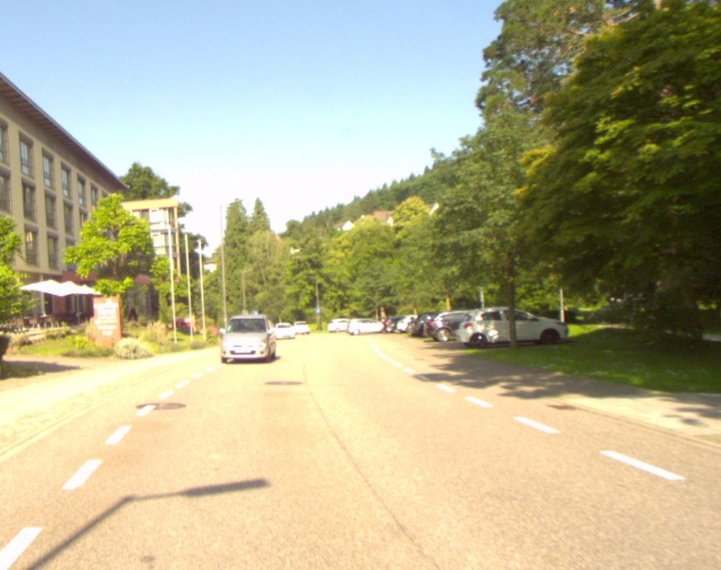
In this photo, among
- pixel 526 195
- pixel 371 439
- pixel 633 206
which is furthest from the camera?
pixel 526 195

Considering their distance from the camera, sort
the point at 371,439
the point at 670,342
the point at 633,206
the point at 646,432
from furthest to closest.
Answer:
the point at 670,342 → the point at 633,206 → the point at 646,432 → the point at 371,439

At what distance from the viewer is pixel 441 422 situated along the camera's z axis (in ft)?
31.6

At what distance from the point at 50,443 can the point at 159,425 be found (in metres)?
1.79

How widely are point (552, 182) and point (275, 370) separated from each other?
8.77m

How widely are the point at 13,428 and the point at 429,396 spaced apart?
7698 millimetres

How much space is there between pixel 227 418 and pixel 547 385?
724 centimetres

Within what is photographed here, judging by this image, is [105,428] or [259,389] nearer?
[105,428]

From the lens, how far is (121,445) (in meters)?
7.42

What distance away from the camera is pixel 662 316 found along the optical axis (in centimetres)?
2235

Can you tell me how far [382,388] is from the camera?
13.9 metres

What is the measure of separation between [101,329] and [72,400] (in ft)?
47.6

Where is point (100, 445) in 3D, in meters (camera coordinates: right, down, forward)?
(-3.32, 2.06, 7.32)

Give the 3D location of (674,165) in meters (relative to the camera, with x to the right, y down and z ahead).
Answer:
(5.01, -1.99, 12.76)

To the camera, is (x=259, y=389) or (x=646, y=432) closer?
(x=646, y=432)

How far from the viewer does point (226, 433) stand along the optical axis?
837 cm

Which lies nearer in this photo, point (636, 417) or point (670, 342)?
point (636, 417)

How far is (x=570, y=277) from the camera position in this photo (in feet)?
61.5

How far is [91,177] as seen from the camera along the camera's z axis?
51.3m

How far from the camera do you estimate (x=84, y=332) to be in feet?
90.3

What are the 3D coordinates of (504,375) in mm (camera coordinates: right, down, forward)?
(3101, 2179, 16293)

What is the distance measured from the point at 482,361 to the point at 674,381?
643cm

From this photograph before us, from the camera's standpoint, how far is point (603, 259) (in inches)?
719
